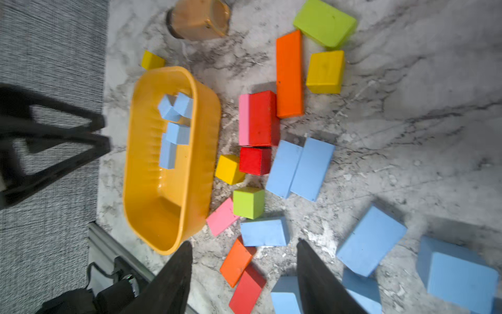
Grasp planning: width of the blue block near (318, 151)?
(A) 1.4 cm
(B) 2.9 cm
B
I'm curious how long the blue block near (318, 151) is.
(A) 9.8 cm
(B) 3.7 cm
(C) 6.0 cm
C
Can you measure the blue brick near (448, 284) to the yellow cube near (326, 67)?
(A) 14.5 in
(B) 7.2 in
B
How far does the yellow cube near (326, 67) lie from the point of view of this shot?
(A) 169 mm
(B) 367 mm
A
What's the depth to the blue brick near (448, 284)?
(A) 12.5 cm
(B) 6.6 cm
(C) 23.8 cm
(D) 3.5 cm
A
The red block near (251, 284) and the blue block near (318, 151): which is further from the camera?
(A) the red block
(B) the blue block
A
